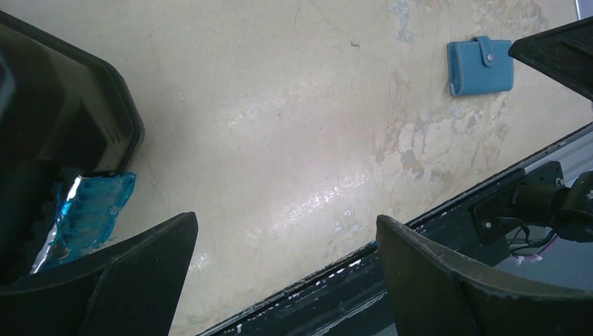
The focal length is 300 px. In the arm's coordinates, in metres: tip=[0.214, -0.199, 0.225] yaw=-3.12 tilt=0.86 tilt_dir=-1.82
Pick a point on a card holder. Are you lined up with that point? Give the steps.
Card holder: at (480, 61)
Going straight down, the gripper lands at: (238, 186)
Gap right in the image ~ 0.338 m
Gap up in the image ~ 0.175 m
Image right, in the arm's axes = (cos(yaw), sin(yaw)) = (cos(-3.12), sin(-3.12)) = (-1.000, -0.022)
Image up, in the arm's axes = (-sin(yaw), cos(yaw)) = (0.022, -1.000)
Move = gap right * image right + gap up * image up = 0.338 * (-1.000, -0.022) + 0.175 * (0.022, -1.000) = (-0.334, -0.182) m
Target = tip + move = (0.214, -0.199) + (-0.334, -0.182) = (-0.120, -0.381) m
Length of the move = sqrt((-0.334)**2 + (-0.182)**2) = 0.380 m
Lined up (within 0.02 m)? 0.380 >= 0.02, so no
